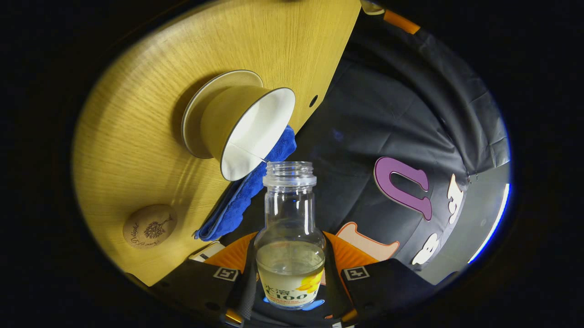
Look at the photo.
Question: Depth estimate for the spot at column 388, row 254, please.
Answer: It's 46.8 centimetres away.

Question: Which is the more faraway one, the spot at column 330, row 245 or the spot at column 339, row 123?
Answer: The spot at column 339, row 123 is the more distant one.

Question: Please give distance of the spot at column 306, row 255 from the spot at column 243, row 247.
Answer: Estimated: 5.2 centimetres.

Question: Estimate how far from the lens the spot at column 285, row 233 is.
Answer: 9.9 centimetres, roughly.

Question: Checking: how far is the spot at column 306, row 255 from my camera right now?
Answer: Approximately 8.9 centimetres.

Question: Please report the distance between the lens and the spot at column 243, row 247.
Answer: It's 9.9 centimetres away.

